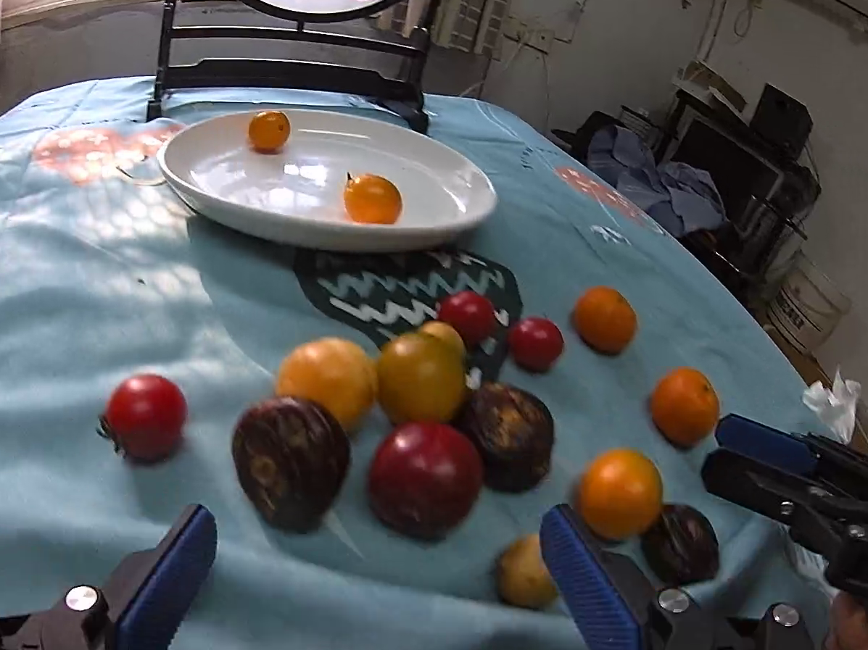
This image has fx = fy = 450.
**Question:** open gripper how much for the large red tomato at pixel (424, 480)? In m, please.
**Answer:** around 0.037 m

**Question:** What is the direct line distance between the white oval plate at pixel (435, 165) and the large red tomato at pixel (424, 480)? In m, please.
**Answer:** around 0.330 m

